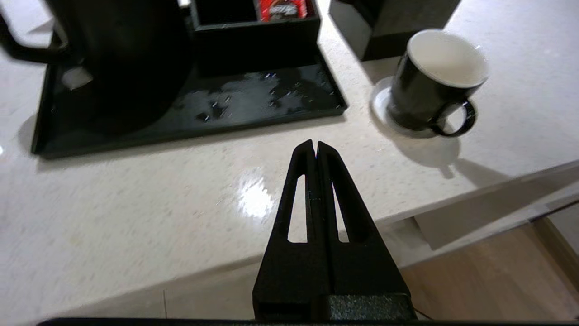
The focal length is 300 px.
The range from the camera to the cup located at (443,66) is 36.2 cm.
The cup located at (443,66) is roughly 8.3 cm across.
